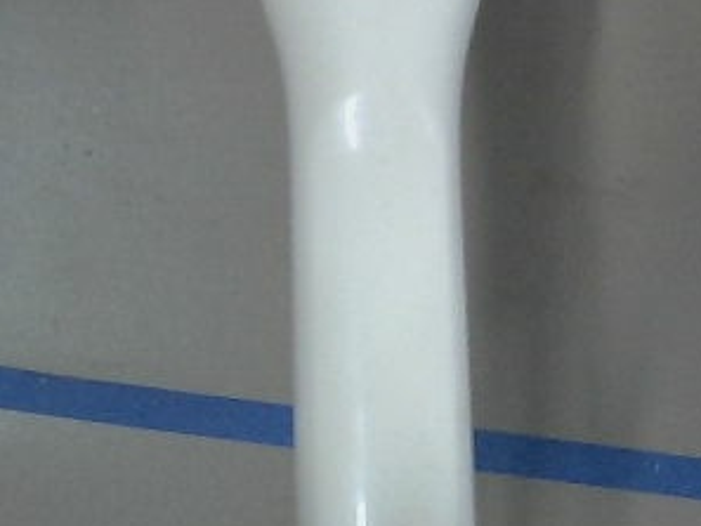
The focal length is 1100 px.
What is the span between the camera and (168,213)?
9.60 inches

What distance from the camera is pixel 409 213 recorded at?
14.7 centimetres

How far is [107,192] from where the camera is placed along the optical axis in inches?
9.55

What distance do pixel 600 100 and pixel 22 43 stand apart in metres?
0.128

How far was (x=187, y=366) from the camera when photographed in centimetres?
24.8

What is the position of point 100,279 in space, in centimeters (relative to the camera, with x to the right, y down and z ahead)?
(-5.6, 0.4, 24.5)

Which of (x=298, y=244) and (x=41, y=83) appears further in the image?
(x=41, y=83)

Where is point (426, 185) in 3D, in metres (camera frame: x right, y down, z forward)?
(0.010, -0.010, 0.148)

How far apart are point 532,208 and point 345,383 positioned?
0.116m

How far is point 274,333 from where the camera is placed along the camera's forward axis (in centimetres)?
24.8

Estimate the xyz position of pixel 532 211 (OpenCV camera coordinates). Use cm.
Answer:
(4.1, -1.2, 24.9)

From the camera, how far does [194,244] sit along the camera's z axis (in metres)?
0.245

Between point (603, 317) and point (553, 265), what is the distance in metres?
0.017

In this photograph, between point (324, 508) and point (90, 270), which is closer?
point (324, 508)

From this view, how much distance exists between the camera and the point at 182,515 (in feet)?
0.824

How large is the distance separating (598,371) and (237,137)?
0.098 m

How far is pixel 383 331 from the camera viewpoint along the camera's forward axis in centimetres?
14.4

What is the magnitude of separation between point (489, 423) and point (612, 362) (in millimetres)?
31

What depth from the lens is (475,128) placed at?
246 mm

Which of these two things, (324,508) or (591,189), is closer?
(324,508)
